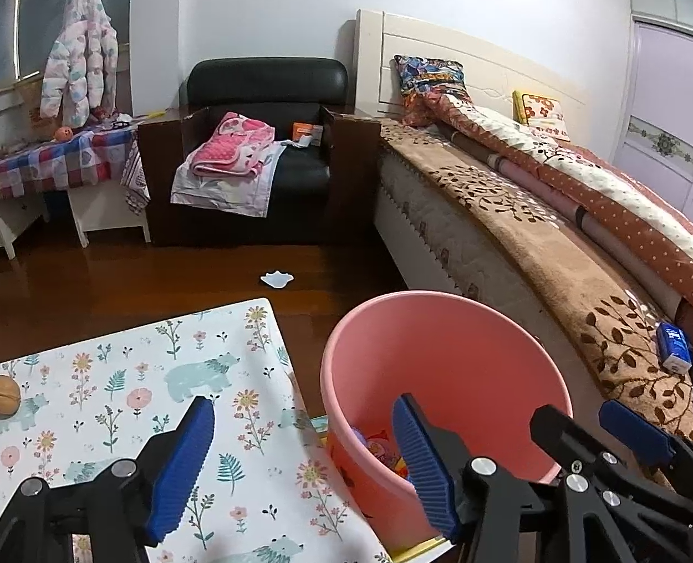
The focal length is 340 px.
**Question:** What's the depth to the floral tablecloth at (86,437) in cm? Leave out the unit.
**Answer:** 19.0

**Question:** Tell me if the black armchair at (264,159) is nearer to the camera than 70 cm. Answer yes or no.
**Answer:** No

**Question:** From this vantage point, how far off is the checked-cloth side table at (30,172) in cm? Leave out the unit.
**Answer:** 94.0

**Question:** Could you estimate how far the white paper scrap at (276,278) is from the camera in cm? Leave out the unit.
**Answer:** 121.7

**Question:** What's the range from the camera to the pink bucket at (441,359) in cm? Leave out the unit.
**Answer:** 36.9

